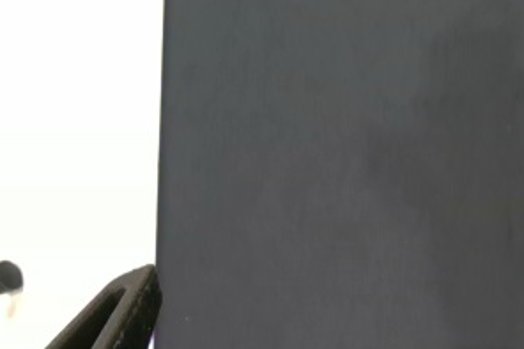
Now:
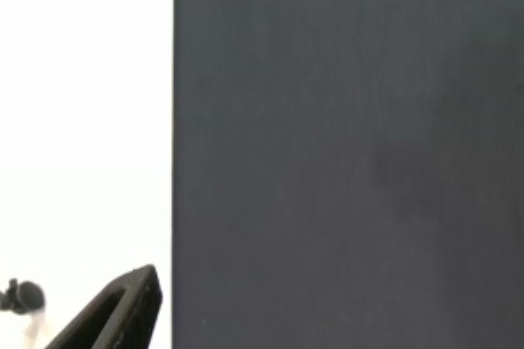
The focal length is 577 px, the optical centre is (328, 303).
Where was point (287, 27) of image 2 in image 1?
[282, 18]
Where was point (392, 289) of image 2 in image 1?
[380, 293]
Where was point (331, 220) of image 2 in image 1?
[321, 220]
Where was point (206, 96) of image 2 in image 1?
[196, 86]
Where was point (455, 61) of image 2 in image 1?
[453, 62]
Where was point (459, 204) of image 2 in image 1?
[451, 210]
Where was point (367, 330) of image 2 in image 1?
[353, 334]
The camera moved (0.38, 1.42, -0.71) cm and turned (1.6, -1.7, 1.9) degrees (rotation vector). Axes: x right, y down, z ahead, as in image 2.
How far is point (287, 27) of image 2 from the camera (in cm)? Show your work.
Same point in image 1: (282, 18)
Lens distortion: small
With the camera's turn undone = (282, 18) rotated by (-1.6, 1.7, -1.9) degrees = (291, 40)
Shift in y = 40 - 27 = 13 px
Pixels from centre = 40 - 303 = -263 px
Depth = (focal length * move down - pixels from centre * move ahead) / shift = (577 * 1.42 - (-263) * (-0.71)) / 13 = (819.34 - 186.73) / 13 = 632.61 / 13 = 48.7 cm
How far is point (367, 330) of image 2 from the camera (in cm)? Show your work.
Same point in image 1: (353, 334)
Lens distortion: small
With the camera's turn undone = (353, 334) rotated by (-1.6, 1.7, -1.9) degrees = (372, 349)
Shift in y = 349 - 330 = 19 px
Pixels from centre = 349 - 303 = 46 px
Depth = (focal length * move down - pixels from centre * move ahead) / shift = (577 * 1.42 - 46 * (-0.71)) / 19 = (819.34 - (-32.66)) / 19 = 852 / 19 = 44.8 cm
